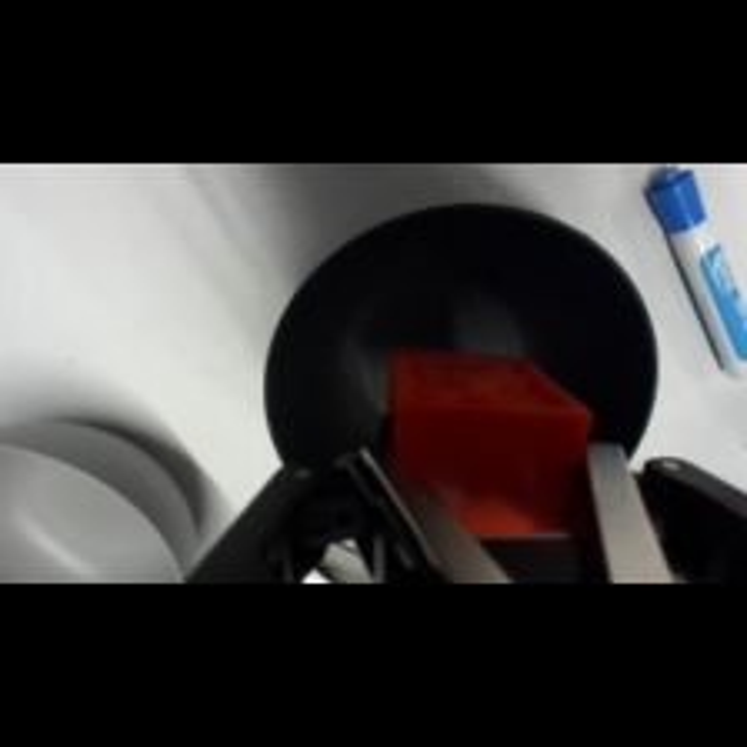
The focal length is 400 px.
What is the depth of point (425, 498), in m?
0.089
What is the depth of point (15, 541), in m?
0.281
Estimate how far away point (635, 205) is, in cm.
20.3
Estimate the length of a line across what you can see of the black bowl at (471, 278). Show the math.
True size ≈ 15.6 cm
Opposite edges: (275, 341), (648, 325)
Size in pixels = sqrt((648 - 275)^2 + (341 - 325)^2) = 373 px
